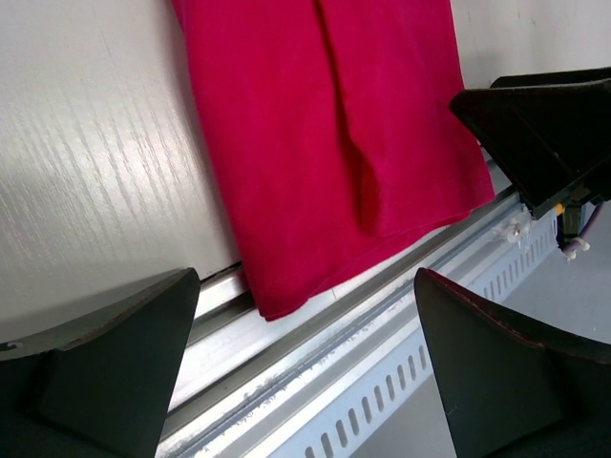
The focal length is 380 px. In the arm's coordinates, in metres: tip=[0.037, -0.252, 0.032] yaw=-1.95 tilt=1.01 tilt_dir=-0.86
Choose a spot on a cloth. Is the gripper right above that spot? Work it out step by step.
Cloth: at (342, 157)
Spot straight below the gripper: (270, 273)
Offset right in the picture ≈ 0.046 m
Offset up in the picture ≈ 0.054 m
Picture right, in the arm's axes = (cos(yaw), sin(yaw)) = (cos(-1.95), sin(-1.95)) = (-0.370, -0.929)
Picture up, in the arm's axes = (-sin(yaw), cos(yaw)) = (0.929, -0.370)
Move = offset right × picture right + offset up × picture up = 0.046 × (-0.370, -0.929) + 0.054 × (0.929, -0.370) = (0.033, -0.063) m
Target = tip + move = (0.037, -0.252) + (0.033, -0.063) = (0.070, -0.315) m
Distance to move = √(0.033² + (-0.063)²) = 0.071 m
Lined up (within 0.02 m)? 0.071 ≥ 0.02, so no
